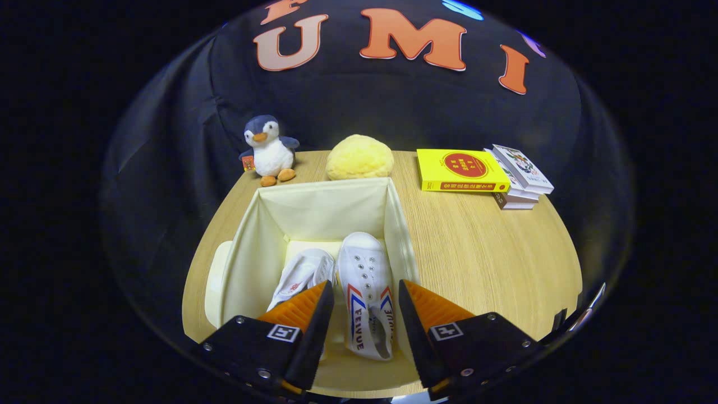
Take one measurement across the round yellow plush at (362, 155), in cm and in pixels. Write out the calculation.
Real size ≈ 15.8 cm
Edges: (326, 158), (392, 154)
Size in the image = √((392 - 326)² + (158 - 154)²) = 66 px
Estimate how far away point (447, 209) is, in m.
0.409
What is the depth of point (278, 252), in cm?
28.8
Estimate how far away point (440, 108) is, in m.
0.510
